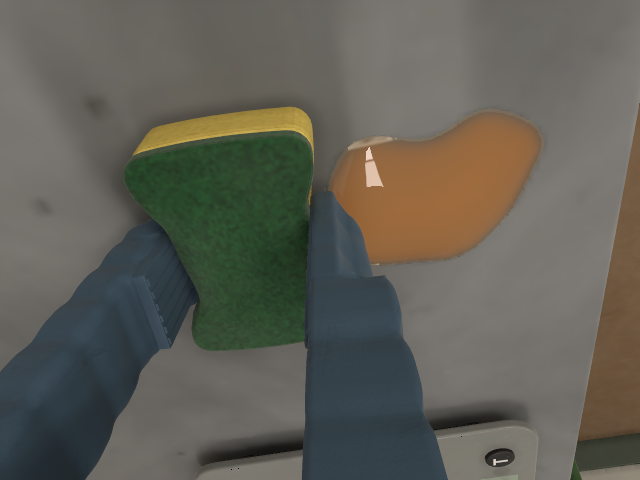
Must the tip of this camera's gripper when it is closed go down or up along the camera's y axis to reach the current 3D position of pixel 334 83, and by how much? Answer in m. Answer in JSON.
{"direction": "up", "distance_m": 0.054}

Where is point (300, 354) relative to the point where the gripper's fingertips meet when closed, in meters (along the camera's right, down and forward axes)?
(-0.009, 0.067, 0.057)

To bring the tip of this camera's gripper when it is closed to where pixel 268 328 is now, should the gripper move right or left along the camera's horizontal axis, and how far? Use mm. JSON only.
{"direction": "left", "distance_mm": 20}

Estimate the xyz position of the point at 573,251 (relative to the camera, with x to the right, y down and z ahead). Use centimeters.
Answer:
(11.9, 0.5, 21.3)

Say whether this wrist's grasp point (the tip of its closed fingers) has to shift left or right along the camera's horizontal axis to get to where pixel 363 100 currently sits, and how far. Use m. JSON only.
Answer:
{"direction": "right", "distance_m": 0.019}

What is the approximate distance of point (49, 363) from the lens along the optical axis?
0.11 meters

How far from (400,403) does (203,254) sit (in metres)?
0.11

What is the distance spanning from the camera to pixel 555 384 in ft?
0.89

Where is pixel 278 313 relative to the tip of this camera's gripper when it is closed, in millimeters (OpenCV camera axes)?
(-15, 34, -5)

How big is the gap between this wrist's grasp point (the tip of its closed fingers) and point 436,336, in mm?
100

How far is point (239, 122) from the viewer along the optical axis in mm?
159

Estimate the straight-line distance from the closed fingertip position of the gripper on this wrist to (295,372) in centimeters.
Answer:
10.4

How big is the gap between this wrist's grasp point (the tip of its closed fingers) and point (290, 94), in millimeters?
57

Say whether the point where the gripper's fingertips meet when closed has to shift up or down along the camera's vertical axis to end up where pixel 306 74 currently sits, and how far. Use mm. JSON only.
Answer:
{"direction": "up", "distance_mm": 56}

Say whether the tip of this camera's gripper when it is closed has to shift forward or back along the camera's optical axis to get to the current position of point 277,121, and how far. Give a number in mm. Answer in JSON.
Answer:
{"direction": "back", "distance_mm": 37}

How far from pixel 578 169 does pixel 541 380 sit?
14.0 centimetres

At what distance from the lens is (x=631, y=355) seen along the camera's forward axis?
1.63m

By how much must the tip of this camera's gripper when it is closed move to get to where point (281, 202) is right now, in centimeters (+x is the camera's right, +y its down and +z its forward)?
(-1.1, -1.0, -3.5)

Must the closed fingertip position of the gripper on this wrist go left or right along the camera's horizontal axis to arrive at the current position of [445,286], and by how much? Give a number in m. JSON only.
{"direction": "right", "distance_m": 0.064}

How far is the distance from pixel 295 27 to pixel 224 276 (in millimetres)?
94
